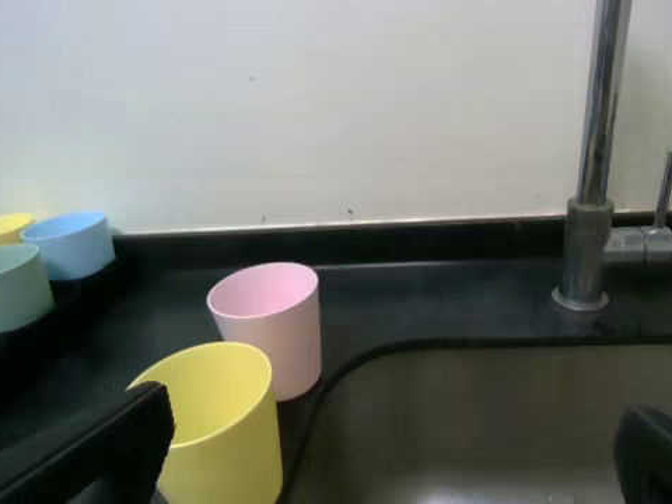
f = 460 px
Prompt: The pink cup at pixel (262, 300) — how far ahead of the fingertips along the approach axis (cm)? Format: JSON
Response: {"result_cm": 22.0}

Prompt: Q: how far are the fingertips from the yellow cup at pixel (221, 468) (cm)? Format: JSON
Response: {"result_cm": 14.9}

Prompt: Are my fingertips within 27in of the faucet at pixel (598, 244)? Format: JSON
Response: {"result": true}

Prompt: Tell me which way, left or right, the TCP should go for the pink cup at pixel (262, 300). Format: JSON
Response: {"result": "left"}

